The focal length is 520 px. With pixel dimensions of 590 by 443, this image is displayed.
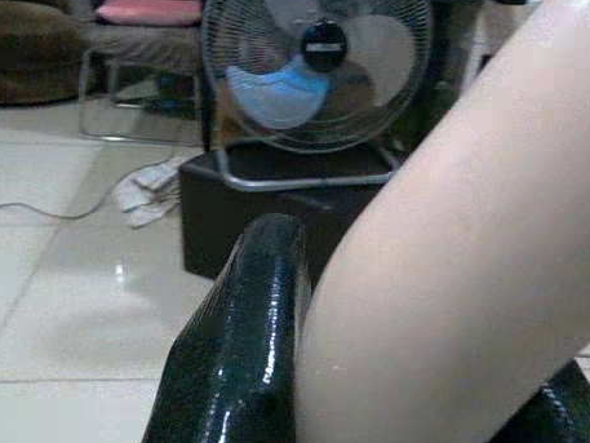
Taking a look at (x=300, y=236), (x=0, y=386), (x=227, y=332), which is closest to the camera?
(x=227, y=332)

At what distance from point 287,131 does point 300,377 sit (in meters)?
0.934

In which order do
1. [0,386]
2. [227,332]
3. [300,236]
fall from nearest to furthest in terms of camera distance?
1. [227,332]
2. [300,236]
3. [0,386]

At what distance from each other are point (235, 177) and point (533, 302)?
0.957 m

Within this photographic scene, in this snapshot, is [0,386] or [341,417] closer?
[341,417]

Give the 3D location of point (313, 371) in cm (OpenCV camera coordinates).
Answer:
(0.2, 1.8, 6.4)

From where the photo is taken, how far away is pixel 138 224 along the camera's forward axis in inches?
53.11

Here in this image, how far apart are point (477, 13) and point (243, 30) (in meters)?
0.517

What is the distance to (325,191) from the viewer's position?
39.82 inches

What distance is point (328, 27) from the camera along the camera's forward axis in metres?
0.884

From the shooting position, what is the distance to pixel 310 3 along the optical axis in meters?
0.893

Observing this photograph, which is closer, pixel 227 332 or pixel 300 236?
pixel 227 332

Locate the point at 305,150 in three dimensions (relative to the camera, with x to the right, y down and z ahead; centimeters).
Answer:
(2.0, -13.7, 100.1)

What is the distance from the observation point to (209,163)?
1.061 m

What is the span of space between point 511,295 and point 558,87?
0.027m

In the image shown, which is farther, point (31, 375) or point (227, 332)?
point (31, 375)

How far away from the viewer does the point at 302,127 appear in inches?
38.49

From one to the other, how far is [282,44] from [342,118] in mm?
177

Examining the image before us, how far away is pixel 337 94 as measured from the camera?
958 millimetres

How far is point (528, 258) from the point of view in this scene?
66 millimetres

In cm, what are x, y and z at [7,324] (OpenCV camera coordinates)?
(-56.9, 20.3, 106.3)

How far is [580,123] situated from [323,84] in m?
0.908

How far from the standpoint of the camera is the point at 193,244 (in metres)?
1.159
